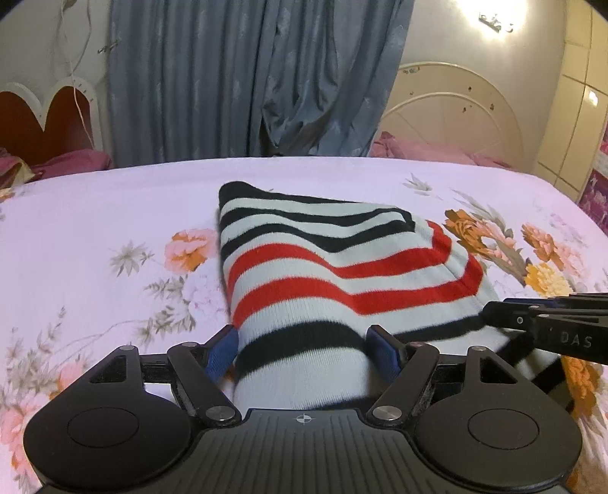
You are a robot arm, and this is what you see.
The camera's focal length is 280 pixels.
1. camera to the point at column 192, row 475 distance pls
Around 0.04 m
2. how far away is the point at column 471, row 57 from the point at column 249, row 221
Around 1.98 m
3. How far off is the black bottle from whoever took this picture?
No black bottle in view
4. At what distance from the camera does the cream round headboard appear?
Around 1.47 m
